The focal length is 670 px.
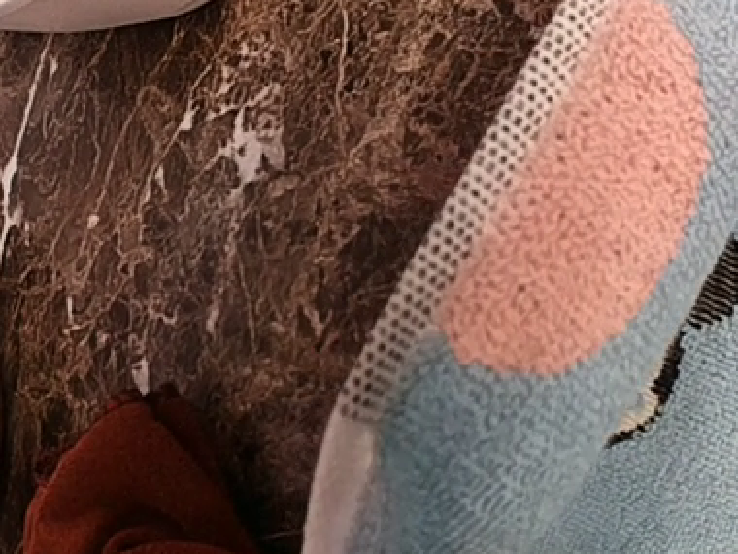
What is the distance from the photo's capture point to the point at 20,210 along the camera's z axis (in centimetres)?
28.5

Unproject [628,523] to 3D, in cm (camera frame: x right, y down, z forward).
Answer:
(6.2, 5.7, 14.1)

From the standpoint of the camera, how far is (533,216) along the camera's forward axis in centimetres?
10.5

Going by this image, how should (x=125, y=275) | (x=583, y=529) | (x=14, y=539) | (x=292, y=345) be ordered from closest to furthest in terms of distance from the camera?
(x=583, y=529)
(x=292, y=345)
(x=125, y=275)
(x=14, y=539)

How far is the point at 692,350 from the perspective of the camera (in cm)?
13.7

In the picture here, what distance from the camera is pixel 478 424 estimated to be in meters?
0.105

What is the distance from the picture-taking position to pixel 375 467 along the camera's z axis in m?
0.103

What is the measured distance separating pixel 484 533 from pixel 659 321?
0.049 m

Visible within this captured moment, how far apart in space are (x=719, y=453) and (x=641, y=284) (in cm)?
5.3

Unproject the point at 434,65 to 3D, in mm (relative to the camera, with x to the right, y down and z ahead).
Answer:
(18, -59, 180)

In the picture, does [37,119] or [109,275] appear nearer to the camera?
[109,275]

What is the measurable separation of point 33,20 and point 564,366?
207 millimetres

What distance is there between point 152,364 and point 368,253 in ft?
0.306

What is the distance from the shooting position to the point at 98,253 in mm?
248

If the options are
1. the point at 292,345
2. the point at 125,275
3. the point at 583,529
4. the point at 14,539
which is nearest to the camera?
the point at 583,529

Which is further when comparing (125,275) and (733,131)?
(125,275)

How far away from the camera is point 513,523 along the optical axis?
0.357 feet

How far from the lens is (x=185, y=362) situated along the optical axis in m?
0.215

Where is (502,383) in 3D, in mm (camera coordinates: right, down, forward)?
(22, 17, 106)

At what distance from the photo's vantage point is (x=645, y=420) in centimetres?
14.2

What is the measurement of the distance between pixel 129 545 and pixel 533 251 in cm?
15.5

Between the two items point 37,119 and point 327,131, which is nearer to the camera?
point 327,131
